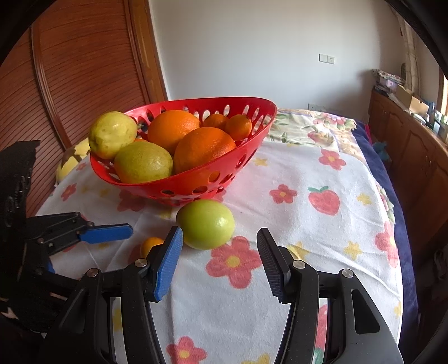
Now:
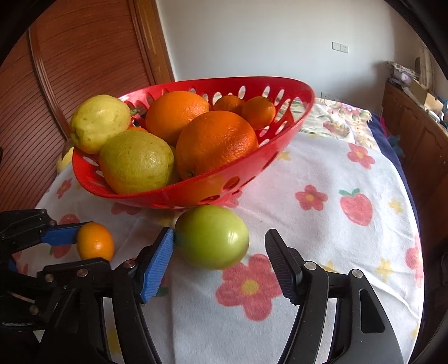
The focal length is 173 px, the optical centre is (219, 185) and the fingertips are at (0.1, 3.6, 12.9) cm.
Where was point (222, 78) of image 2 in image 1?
[211, 98]
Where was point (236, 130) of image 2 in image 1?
[220, 141]
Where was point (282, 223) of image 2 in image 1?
[259, 214]
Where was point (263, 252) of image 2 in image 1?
[243, 235]
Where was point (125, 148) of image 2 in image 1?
[138, 154]
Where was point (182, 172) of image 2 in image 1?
[179, 173]
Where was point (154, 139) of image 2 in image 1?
[159, 148]
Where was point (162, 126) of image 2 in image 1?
[162, 139]
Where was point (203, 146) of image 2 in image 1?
[196, 154]
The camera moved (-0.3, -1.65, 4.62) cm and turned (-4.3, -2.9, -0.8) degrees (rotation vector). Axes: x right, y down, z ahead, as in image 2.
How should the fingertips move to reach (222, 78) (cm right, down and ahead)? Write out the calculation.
Same point in image 1: (211, 98)
Lens distortion: too large to triangulate
Depth by eye ~ 22.2 cm
Right of the camera ~ 0.5 cm
Down from the camera ~ -16.0 cm
Offset = (right, down, depth) - fingertips = (0.5, -16.0, 22.2) - (0.1, 3.6, 12.9) = (0.4, -19.6, 9.3) cm
Between the fingers? no
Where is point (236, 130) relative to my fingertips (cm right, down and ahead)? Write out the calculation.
Same point in image 1: (220, 141)
Lens distortion: small
Corrected for the turn = (220, 141) rotated by (4.3, 2.9, 0.8) degrees = (230, 127)
Parallax in x = 230 - 236 = -6 px, too small to triangulate
Depth by eye ~ 13.8 cm
Right of the camera ~ 1.4 cm
Down from the camera ~ -4.6 cm
Offset = (right, down, depth) - fingertips = (1.4, -4.6, 13.8) - (0.1, 3.6, 12.9) = (1.3, -8.2, 0.9) cm
Between the fingers? no
